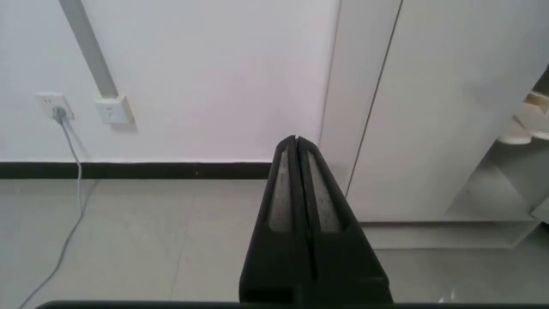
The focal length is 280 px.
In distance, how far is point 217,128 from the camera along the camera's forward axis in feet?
2.23

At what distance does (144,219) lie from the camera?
2.281 ft

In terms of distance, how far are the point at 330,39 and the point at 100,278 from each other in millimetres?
695

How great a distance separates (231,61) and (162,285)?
1.622 ft

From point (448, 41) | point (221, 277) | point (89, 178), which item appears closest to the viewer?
point (448, 41)

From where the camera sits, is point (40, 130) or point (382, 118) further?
point (40, 130)

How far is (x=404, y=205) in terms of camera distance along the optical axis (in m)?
0.55

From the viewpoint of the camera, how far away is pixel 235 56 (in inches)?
22.62

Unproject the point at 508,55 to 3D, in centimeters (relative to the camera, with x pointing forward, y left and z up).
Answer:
(35.1, -30.2, 13.2)

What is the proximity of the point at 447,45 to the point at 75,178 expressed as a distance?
882 millimetres

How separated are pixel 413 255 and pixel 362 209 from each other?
240 mm

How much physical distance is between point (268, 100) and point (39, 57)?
477mm

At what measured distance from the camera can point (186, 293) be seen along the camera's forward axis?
0.58m

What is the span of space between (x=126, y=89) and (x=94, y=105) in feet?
0.30

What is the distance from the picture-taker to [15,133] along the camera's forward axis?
2.208 ft

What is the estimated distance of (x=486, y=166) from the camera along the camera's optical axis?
0.69 m

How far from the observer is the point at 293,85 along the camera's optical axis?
0.61m

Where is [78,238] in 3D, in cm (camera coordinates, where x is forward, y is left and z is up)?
(65.7, 46.2, -19.0)

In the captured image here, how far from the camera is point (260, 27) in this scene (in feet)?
1.78

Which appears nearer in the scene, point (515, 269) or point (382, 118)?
point (382, 118)

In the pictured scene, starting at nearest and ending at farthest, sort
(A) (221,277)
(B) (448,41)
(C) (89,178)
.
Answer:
(B) (448,41)
(A) (221,277)
(C) (89,178)

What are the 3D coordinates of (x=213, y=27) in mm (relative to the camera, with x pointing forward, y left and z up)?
(539, 116, 256)

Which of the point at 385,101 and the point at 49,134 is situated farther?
the point at 49,134
